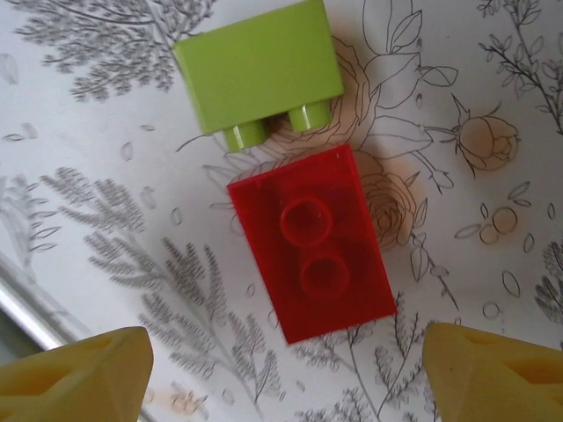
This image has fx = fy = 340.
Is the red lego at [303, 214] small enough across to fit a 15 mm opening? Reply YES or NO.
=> NO
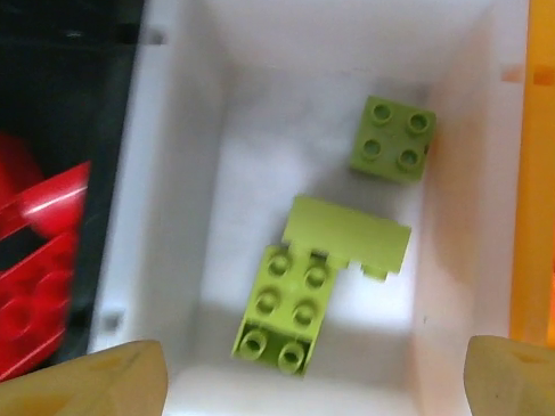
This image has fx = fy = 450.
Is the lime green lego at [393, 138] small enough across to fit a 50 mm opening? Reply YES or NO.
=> YES
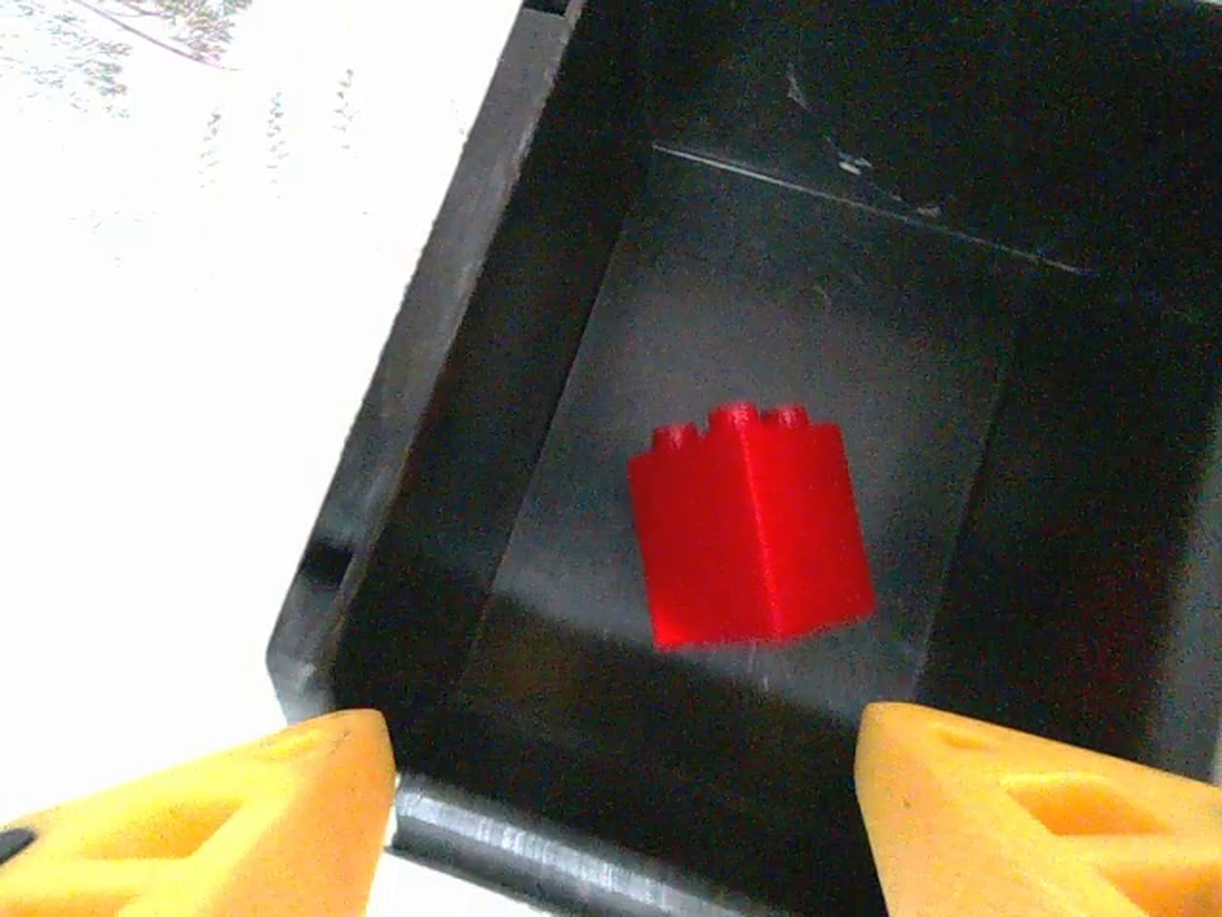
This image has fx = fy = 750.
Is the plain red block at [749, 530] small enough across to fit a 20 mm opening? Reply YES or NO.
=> NO
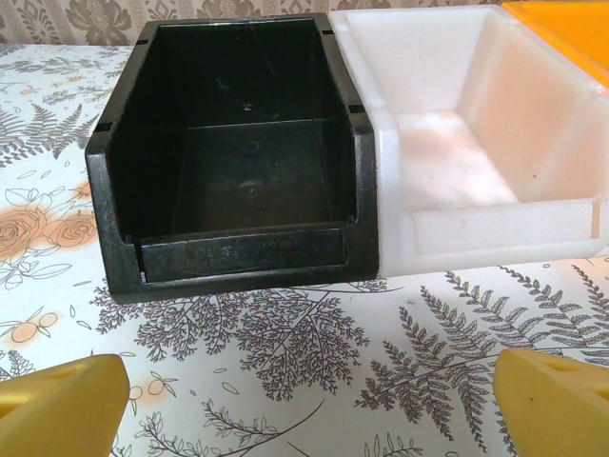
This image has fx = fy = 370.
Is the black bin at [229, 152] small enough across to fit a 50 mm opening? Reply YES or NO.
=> NO
